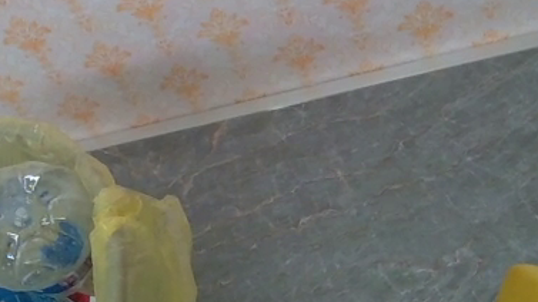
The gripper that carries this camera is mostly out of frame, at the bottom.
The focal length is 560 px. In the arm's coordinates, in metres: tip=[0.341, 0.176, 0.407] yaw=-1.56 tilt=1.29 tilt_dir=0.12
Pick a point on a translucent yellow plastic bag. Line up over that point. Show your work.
Translucent yellow plastic bag: pixel (147, 259)
Going straight down, the gripper lands: below the picture
Gap right in the picture ~ -0.076 m
Gap up in the picture ~ 0.082 m
Picture right, in the arm's axes = (cos(yaw), sin(yaw)) = (cos(-1.56), sin(-1.56)) = (0.011, -1.000)
Picture up, in the arm's axes = (-sin(yaw), cos(yaw)) = (1.000, 0.011)
Move = gap right * picture right + gap up * picture up = -0.076 * (0.011, -1.000) + 0.082 * (1.000, 0.011) = (0.081, 0.077) m
New position = tip + move = (0.341, 0.176) + (0.081, 0.077) = (0.422, 0.253) m
Distance to move = sqrt(0.081**2 + 0.077**2) = 0.112 m
Lined up already (within 0.02 m)? 0.112 >= 0.02, so no
